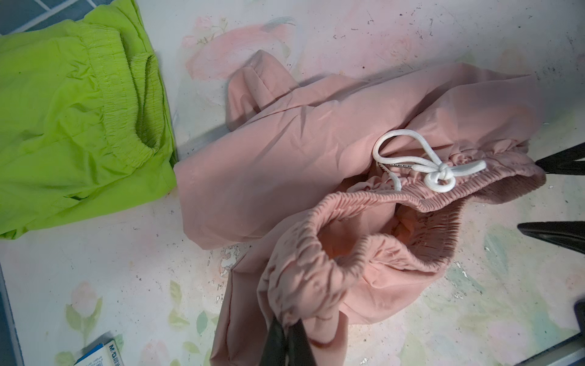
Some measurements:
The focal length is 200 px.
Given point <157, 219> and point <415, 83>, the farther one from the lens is point <157, 219>.
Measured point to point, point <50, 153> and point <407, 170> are 43.8 cm apart.
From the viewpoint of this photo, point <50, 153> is 27.2 cm away.
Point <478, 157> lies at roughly 19.8 cm from the camera.
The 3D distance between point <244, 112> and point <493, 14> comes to 38.1 cm.
